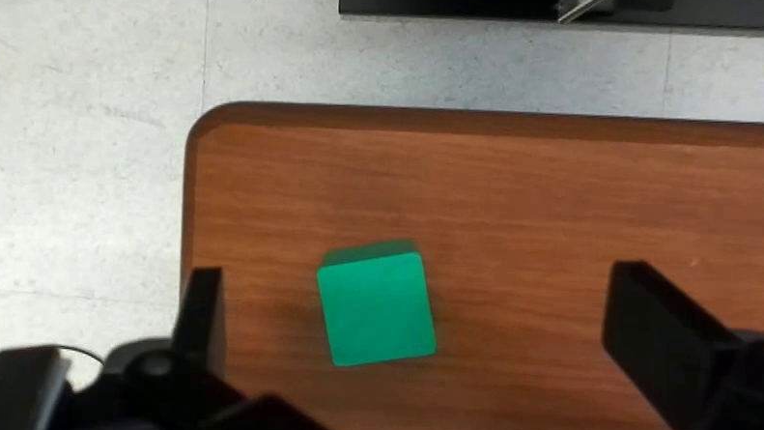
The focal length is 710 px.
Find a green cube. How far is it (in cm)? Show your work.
Pixel: (373, 280)
Endpoints: (323, 311), (427, 295)
Apparent size = √((427 − 323)² + (311 − 295)²) = 105 px
Physical size ≈ 2.6 cm
Distance = focal length × physical size ÷ apparent size = 710 × 2.6 ÷ 105 = 17.6 cm
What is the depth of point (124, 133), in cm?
106.2
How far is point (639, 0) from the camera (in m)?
0.287
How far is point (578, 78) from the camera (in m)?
0.947
